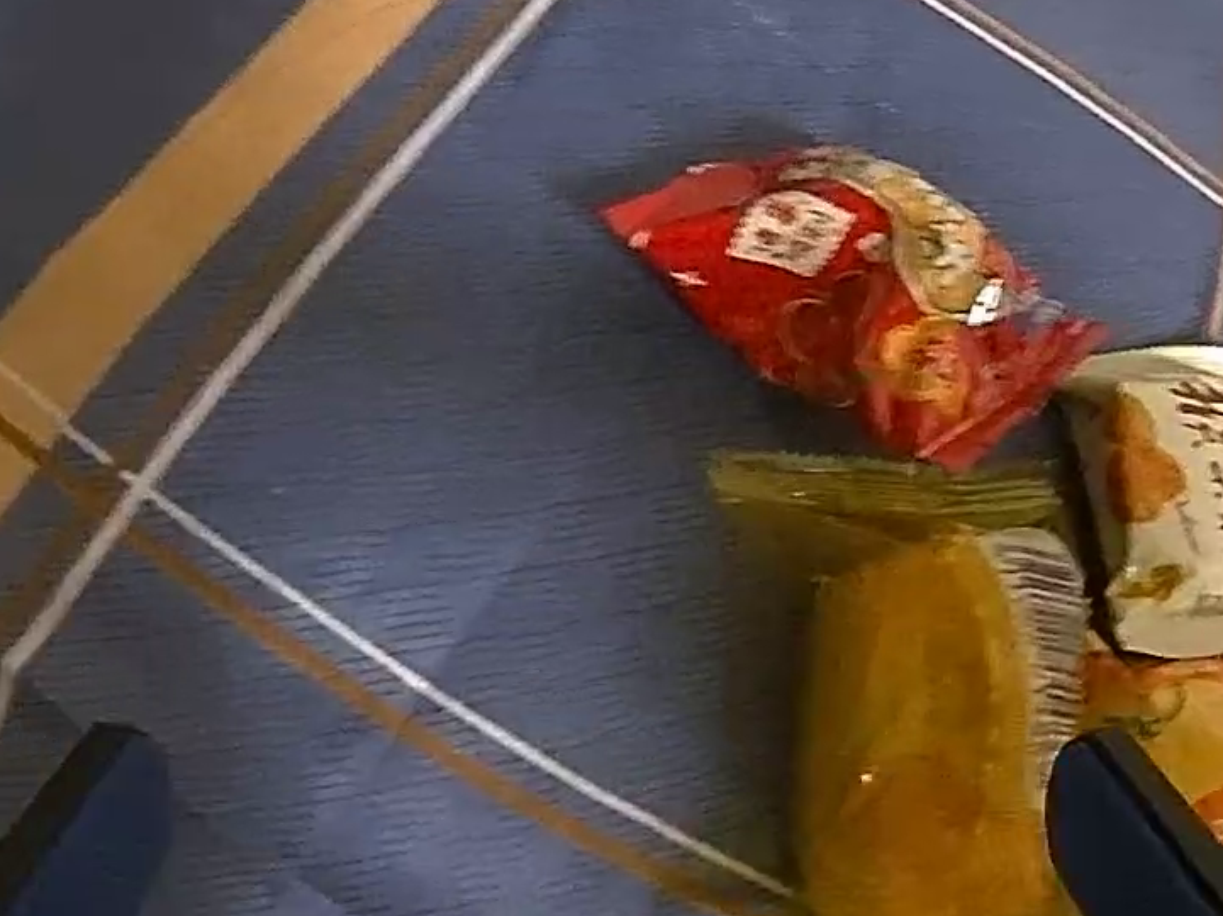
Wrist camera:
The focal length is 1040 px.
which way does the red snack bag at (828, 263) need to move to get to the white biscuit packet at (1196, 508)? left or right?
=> right
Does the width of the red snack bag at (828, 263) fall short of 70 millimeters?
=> yes
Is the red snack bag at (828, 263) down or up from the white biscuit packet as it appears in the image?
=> up
